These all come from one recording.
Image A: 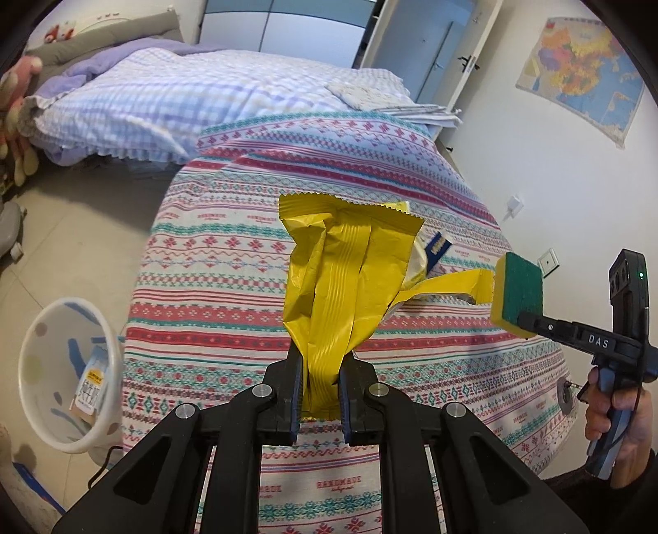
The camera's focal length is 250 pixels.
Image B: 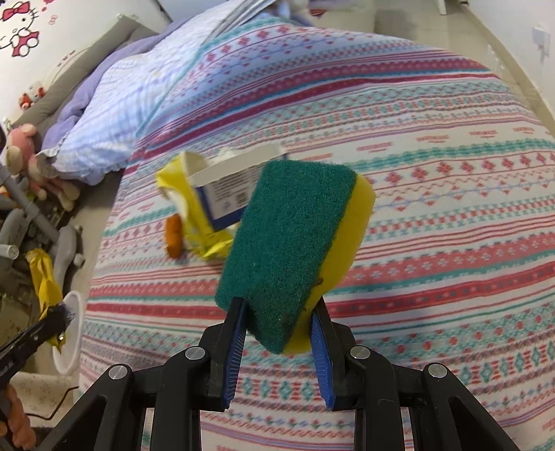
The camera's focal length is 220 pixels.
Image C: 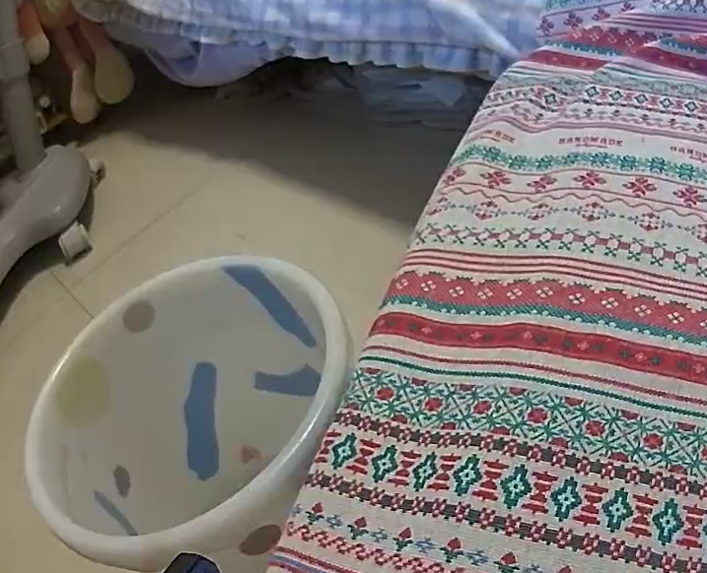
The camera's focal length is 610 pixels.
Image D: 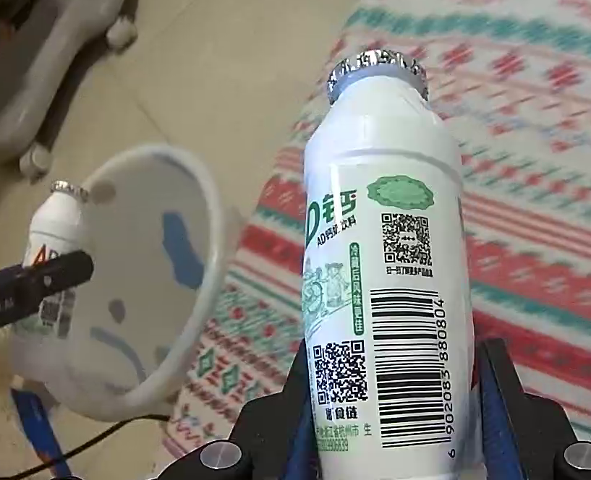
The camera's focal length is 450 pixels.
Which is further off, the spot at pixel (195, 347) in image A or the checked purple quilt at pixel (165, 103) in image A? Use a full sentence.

Seen from the camera, of the spot at pixel (195, 347) in image A and the checked purple quilt at pixel (165, 103) in image A the further one is the checked purple quilt at pixel (165, 103) in image A.

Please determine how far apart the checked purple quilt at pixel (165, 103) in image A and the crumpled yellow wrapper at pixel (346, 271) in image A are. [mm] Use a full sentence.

From the checked purple quilt at pixel (165, 103) in image A to the crumpled yellow wrapper at pixel (346, 271) in image A it is 633 mm.

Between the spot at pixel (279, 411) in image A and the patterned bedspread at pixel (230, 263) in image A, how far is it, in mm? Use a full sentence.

The vector from the patterned bedspread at pixel (230, 263) in image A to the spot at pixel (279, 411) in image A has a length of 233 mm.

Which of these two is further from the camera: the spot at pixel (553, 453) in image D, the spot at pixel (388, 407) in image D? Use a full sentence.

Comparing the spot at pixel (553, 453) in image D with the spot at pixel (388, 407) in image D, the object at greater depth is the spot at pixel (388, 407) in image D.

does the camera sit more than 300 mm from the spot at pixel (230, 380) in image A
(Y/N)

N

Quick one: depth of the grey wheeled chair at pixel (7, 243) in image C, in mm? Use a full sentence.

The z-distance from the camera to the grey wheeled chair at pixel (7, 243) in image C is 1017 mm.

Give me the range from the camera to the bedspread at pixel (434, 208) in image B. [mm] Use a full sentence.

From where the picture was taken, the bedspread at pixel (434, 208) in image B is about 185 mm away.

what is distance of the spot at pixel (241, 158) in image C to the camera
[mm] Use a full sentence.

Measured from the camera, the spot at pixel (241, 158) in image C is 1155 mm away.

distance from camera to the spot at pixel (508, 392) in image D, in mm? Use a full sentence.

By my estimate, the spot at pixel (508, 392) in image D is 86 mm from the camera.

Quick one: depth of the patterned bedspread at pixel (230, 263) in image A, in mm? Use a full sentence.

Seen from the camera, the patterned bedspread at pixel (230, 263) in image A lies at a depth of 276 mm.

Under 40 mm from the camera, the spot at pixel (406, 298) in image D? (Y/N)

N

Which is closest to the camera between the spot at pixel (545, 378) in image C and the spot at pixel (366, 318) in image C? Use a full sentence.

Out of the spot at pixel (545, 378) in image C and the spot at pixel (366, 318) in image C, closest to the camera is the spot at pixel (545, 378) in image C.

